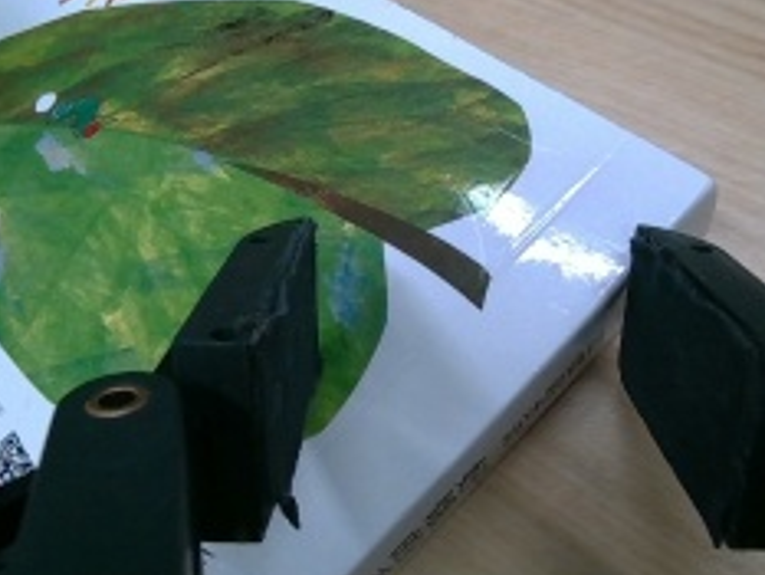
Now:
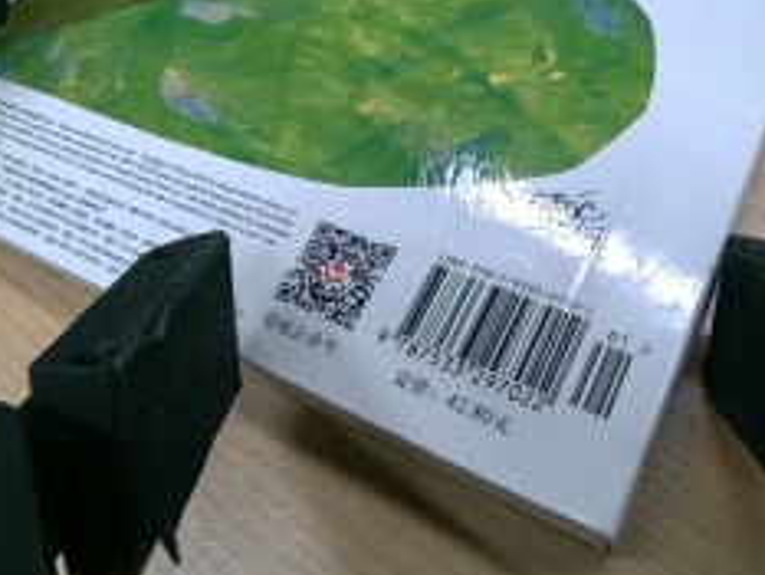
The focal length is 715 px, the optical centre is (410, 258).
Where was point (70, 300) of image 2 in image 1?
hidden
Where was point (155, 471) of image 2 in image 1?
on the gripper
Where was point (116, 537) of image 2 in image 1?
on the gripper
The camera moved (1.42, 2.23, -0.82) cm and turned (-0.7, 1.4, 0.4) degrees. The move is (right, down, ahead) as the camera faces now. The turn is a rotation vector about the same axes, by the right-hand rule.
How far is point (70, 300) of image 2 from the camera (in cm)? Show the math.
In image 1: hidden, so can't triangulate
Estimated depth ~ 13.1 cm
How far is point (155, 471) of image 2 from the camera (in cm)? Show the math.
In image 1: it moves with the camera, so can't triangulate
Estimated depth ~ 7.0 cm
